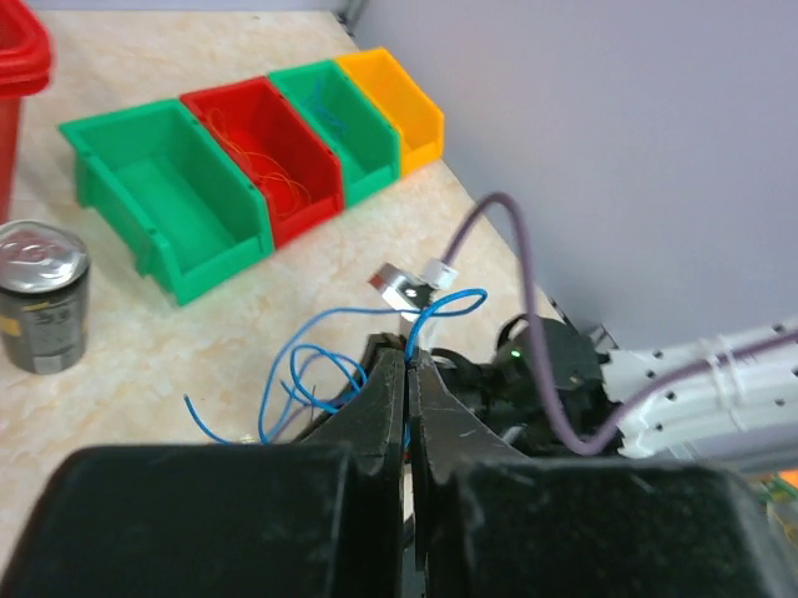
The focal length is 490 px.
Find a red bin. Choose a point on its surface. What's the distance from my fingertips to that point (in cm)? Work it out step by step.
Where the fingertips would meet: pixel (408, 362), depth: about 14.9 cm
Red bin: pixel (268, 155), depth: about 62.3 cm
Forward = object depth - fingertip depth = 62.3 - 14.9 = 47.4 cm
Right of the fingertips: about -17.6 cm
Down from the fingertips: about -20.5 cm
Total distance = sqrt(forward^2 + right^2 + down^2) = sqrt(47.4^2 + (-17.6)^2 + (-20.5)^2) = 54.6 cm
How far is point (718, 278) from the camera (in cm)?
69.1
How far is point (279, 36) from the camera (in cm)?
75.1
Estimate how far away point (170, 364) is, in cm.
45.6
